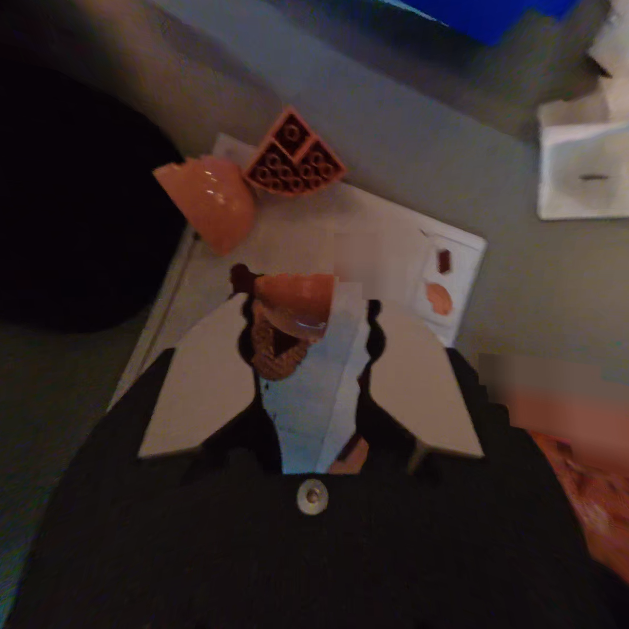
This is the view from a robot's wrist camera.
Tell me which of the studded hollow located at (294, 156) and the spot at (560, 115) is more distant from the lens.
the spot at (560, 115)

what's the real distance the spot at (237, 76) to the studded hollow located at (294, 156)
72 mm

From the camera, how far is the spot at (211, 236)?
134 mm

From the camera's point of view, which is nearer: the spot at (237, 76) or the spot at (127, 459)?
the spot at (127, 459)

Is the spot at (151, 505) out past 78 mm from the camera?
nope

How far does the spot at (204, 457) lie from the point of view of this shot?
62 mm

